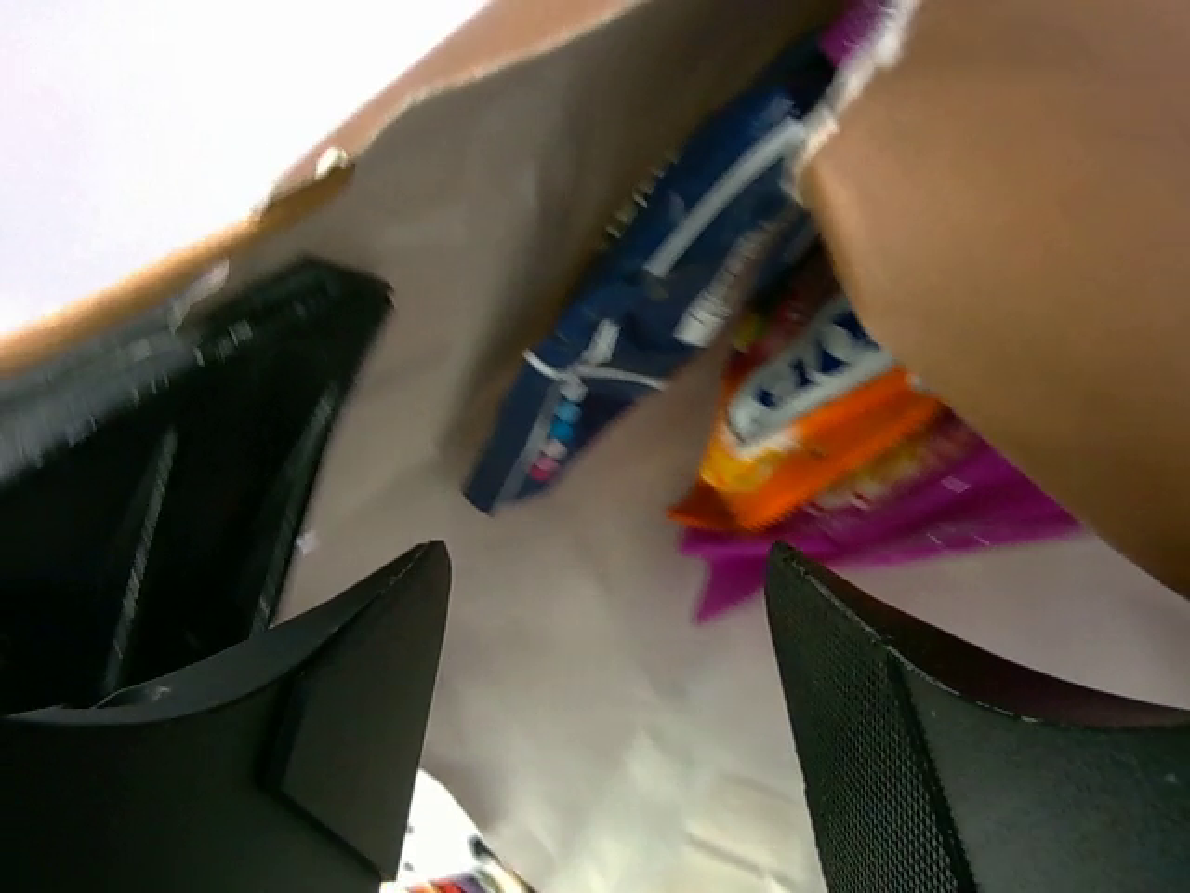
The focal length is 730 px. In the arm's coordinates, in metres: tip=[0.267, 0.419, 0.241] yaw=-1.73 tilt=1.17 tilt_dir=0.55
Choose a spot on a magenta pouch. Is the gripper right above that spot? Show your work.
Magenta pouch: pixel (932, 521)
Where the gripper would land: (891, 505)
Offset right in the image ~ 0.007 m
Offset up in the image ~ -0.005 m
Image right, in the arm's axes = (cos(yaw), sin(yaw)) = (cos(-1.73), sin(-1.73)) = (-0.159, -0.987)
Image up, in the arm's axes = (-sin(yaw), cos(yaw)) = (0.987, -0.159)
Move = offset right * image right + offset up * image up = 0.007 * (-0.159, -0.987) + (-0.005) * (0.987, -0.159) = (-0.006, -0.006) m
New position = tip + move = (0.267, 0.419) + (-0.006, -0.006) = (0.261, 0.413) m
Length of the move = sqrt((-0.006)**2 + (-0.006)**2) = 0.008 m
Lined up (within 0.02 m)? 0.008 < 0.02, so yes
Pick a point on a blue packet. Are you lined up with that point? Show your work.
Blue packet: pixel (716, 218)
Where the gripper would land: (891, 505)
Offset right in the image ~ 0.013 m (as if seen from straight overhead; perspective puts the point's pixel left of the landing spot)
Offset up in the image ~ 0.065 m
Image right, in the arm's axes = (cos(yaw), sin(yaw)) = (cos(-1.73), sin(-1.73)) = (-0.159, -0.987)
Image up, in the arm's axes = (-sin(yaw), cos(yaw)) = (0.987, -0.159)
Move = offset right * image right + offset up * image up = 0.013 * (-0.159, -0.987) + 0.065 * (0.987, -0.159) = (0.062, -0.023) m
New position = tip + move = (0.267, 0.419) + (0.062, -0.023) = (0.329, 0.396) m
Length of the move = sqrt(0.062**2 + (-0.023)**2) = 0.066 m
Lined up (within 0.02 m)? 0.066 >= 0.02, so no
